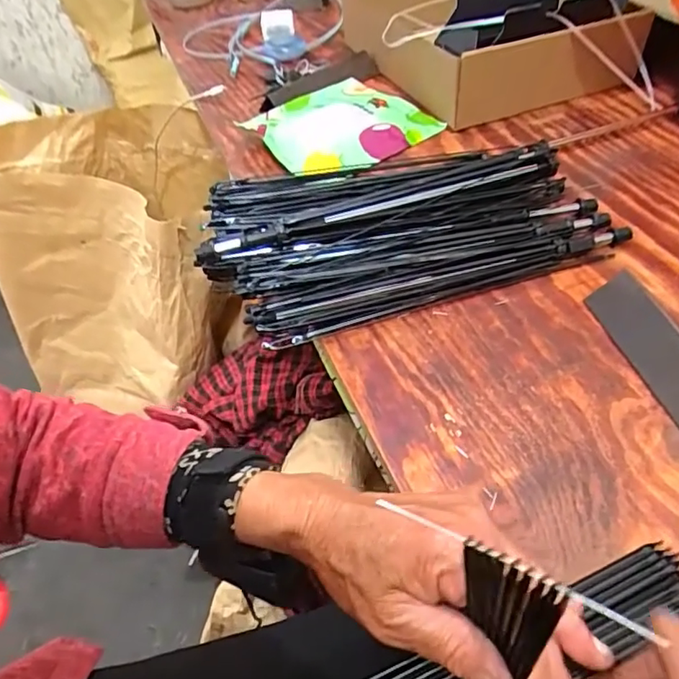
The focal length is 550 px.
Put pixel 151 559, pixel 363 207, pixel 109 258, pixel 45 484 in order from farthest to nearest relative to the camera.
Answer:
pixel 151 559
pixel 109 258
pixel 363 207
pixel 45 484

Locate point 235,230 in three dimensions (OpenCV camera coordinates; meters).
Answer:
(-0.091, -0.095, 0.494)

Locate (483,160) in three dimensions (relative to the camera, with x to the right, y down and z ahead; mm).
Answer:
(137, -169, 523)

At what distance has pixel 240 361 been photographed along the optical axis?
2.604 ft

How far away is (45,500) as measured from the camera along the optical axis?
317 millimetres

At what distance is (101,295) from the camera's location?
84.5 cm

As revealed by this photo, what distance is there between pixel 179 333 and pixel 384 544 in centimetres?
57.8

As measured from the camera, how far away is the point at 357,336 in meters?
0.431

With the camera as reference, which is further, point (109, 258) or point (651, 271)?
point (109, 258)

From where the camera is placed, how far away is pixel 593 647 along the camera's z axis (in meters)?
0.250

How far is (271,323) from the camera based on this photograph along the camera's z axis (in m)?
0.426

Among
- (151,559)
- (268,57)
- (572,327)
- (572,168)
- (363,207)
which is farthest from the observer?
(151,559)

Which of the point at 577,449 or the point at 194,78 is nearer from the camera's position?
the point at 577,449

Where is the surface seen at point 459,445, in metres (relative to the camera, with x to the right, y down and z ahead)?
(0.079, 0.070, 0.355)

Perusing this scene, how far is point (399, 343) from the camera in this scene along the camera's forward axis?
1.380ft

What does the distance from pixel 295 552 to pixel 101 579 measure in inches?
41.20

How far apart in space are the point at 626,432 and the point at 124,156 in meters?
0.861

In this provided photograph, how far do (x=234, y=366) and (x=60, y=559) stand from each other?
70.2cm

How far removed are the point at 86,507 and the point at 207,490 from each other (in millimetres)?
74

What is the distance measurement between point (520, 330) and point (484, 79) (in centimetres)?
39.9

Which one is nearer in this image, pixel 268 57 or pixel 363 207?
pixel 363 207

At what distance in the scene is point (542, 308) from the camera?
1.435 ft

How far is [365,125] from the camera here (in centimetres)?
65.9
